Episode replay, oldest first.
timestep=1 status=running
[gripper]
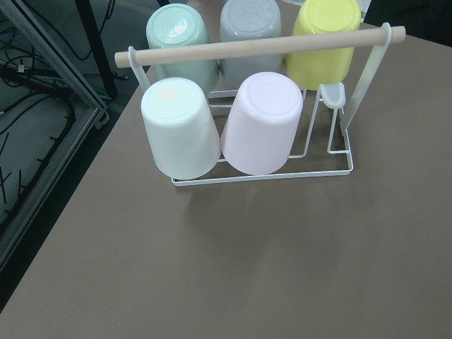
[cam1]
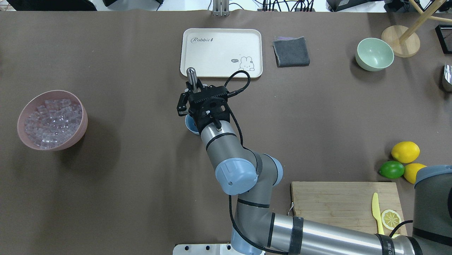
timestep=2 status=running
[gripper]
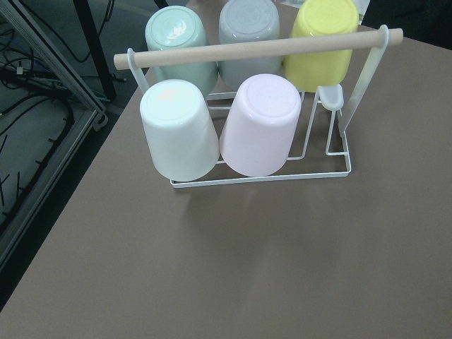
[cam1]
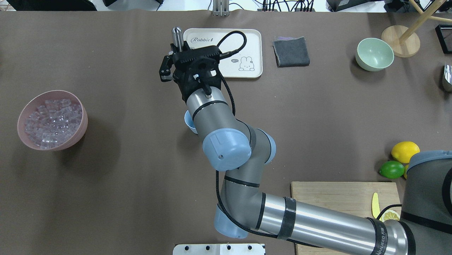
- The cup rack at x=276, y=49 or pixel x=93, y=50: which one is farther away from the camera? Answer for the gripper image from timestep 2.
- Pixel x=93, y=50
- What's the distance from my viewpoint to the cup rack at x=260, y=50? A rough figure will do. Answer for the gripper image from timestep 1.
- Around 28 cm
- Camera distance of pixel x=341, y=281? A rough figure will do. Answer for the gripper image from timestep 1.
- Around 37 cm
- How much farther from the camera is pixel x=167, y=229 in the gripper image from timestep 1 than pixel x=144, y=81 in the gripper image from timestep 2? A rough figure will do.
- 9 cm
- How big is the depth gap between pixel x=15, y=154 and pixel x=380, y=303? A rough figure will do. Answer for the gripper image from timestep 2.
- Around 95 cm
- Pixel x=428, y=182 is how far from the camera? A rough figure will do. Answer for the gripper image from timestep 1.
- Around 40 cm
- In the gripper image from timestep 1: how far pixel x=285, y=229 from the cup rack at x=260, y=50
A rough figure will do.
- Around 21 cm
